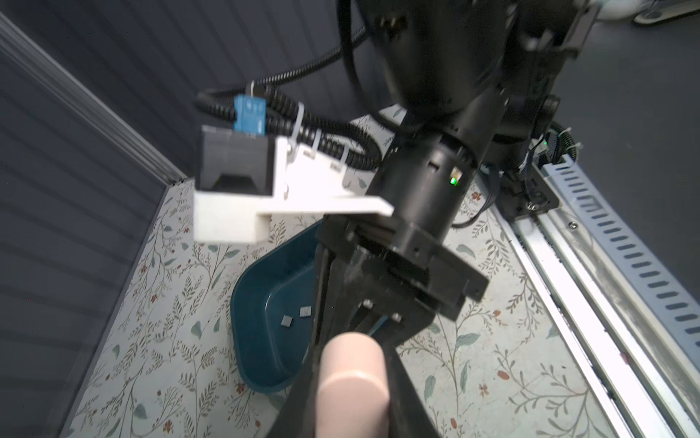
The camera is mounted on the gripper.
1. Need depth of the pale pink stapler seen at [352, 379] from the camera.
About 68 millimeters from the camera.
2. Tell me which of point [90, 81] and point [157, 204] is more distant from the lens.
Point [157, 204] is deeper.
3. Which of point [503, 275] or point [138, 291] is the shorter distance from the camera?
Closer: point [503, 275]
4. Does point [262, 141] appear closer to the camera than point [186, 77] in this picture?
Yes
5. Tell me the distance from the viewpoint to point [233, 255].
Roughly 472 millimeters.
6. Please compute the straight-line distance between point [262, 141] and the pale pink stapler seen at [352, 379].
90 millimeters or so.
7. how far apart point [186, 77] and point [90, 81]
Estimated: 199 millimeters.
